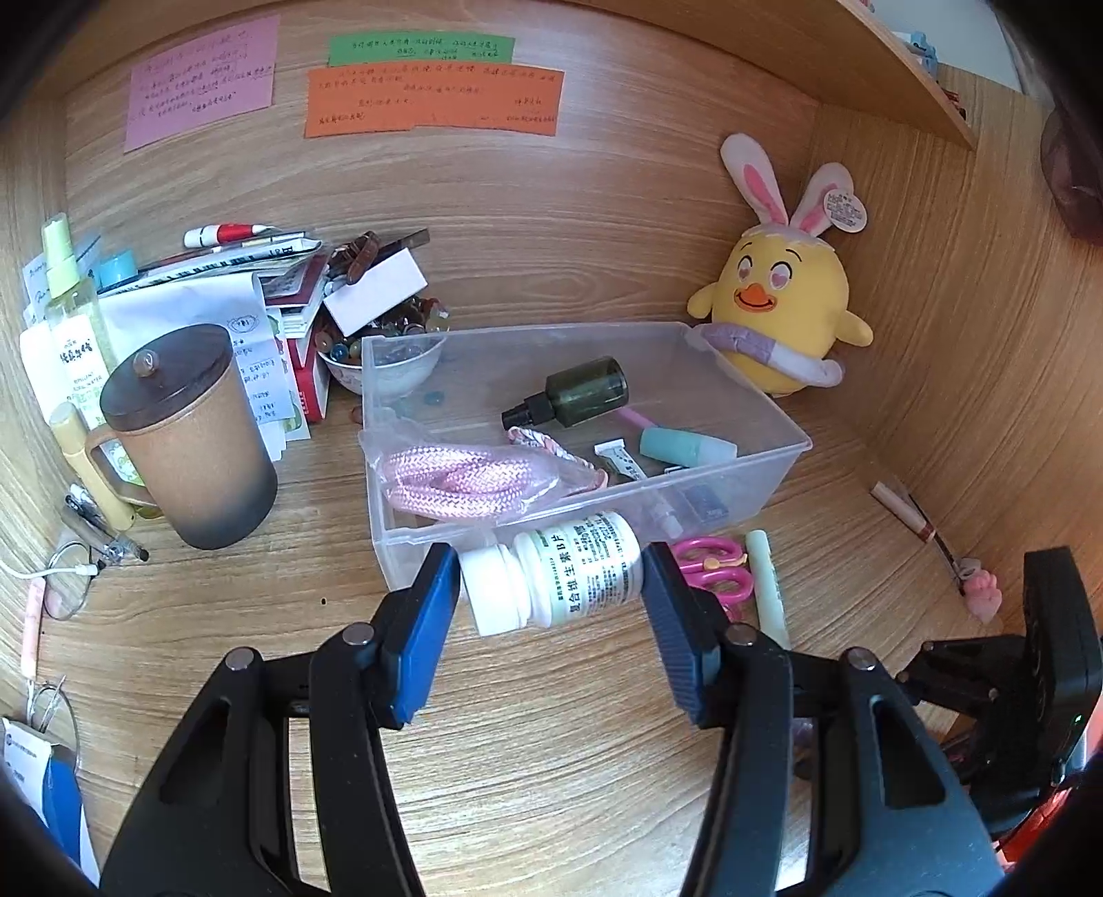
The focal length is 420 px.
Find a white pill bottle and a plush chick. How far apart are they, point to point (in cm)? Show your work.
White pill bottle: pixel (573, 576), depth ~ 11.1 cm
Plush chick: pixel (780, 304), depth ~ 34.1 cm
Offset in the image plane ~ 26.7 cm
Depth offset = 34.1 - 11.1 = 23.0 cm
Straight-line distance = sqrt(offset in the image plane**2 + depth offset**2) = sqrt(26.7**2 + 23.0**2) = 35.2 cm
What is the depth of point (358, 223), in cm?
29.3
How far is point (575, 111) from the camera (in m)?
0.283
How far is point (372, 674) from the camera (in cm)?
6.9
